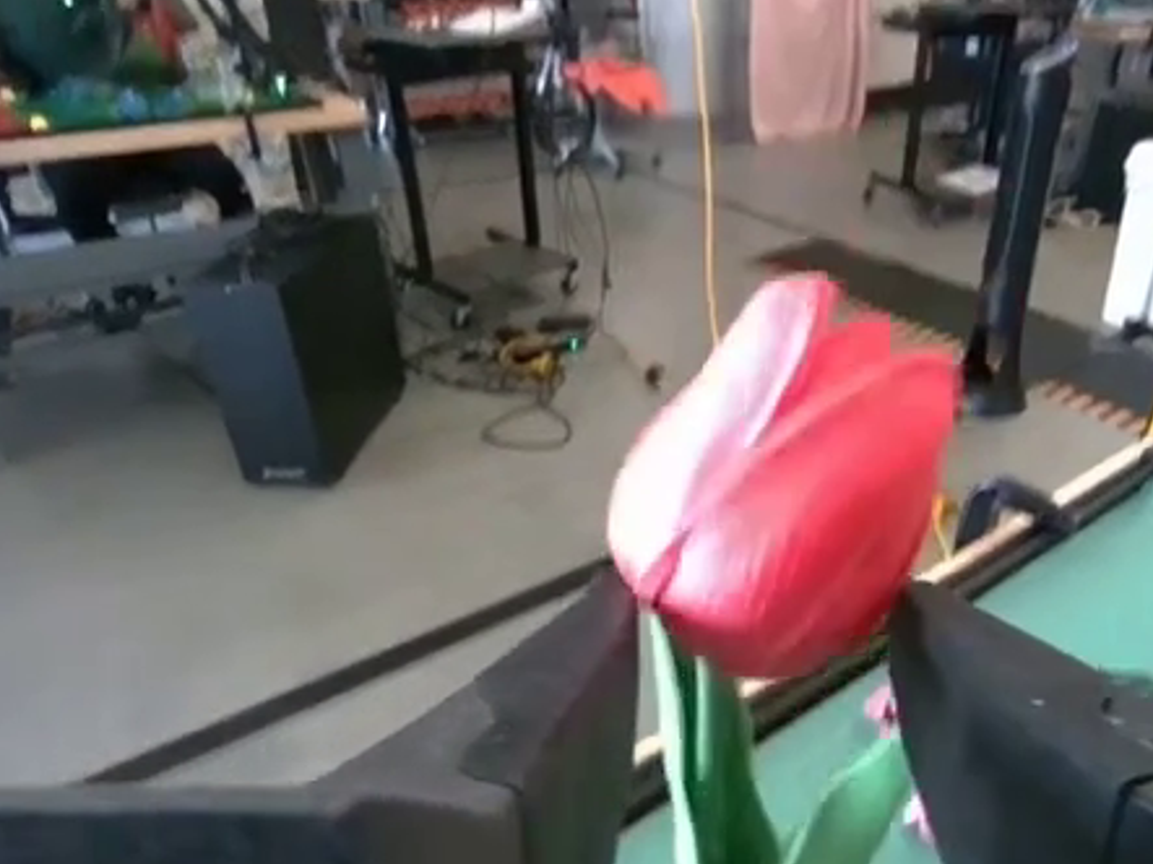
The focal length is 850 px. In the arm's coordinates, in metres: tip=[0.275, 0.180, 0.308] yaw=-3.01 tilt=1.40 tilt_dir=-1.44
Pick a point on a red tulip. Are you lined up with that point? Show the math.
Red tulip: at (787, 472)
Where the gripper would land, going straight down: (767, 613)
Offset right in the image: about 0.001 m
Offset up in the image: about -0.001 m
Image right, in the arm's axes = (cos(yaw), sin(yaw)) = (cos(-3.01), sin(-3.01)) = (-0.991, -0.131)
Image up, in the arm's axes = (-sin(yaw), cos(yaw)) = (0.131, -0.991)
Move = offset right * image right + offset up * image up = 0.001 * (-0.991, -0.131) + (-0.001) * (0.131, -0.991) = (-0.001, 0.001) m
Target = tip + move = (0.275, 0.180) + (-0.001, 0.001) = (0.274, 0.181) m
Length of the move = sqrt((-0.001)^2 + 0.001^2) = 0.001 m
Lined up (within 0.02 m)? 0.001 < 0.02, so yes
